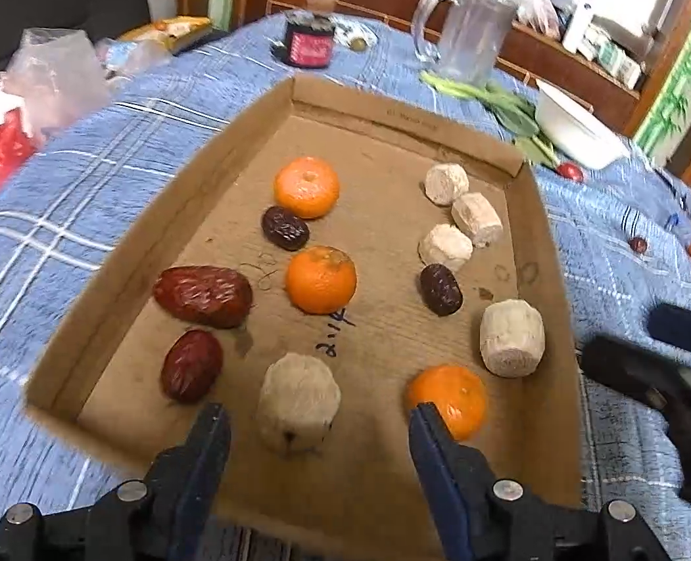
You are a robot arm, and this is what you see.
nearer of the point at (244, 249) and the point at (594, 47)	The point at (244, 249)
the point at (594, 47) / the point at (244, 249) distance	1182 millimeters
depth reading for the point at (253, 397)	157 millimeters
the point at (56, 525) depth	55 millimeters
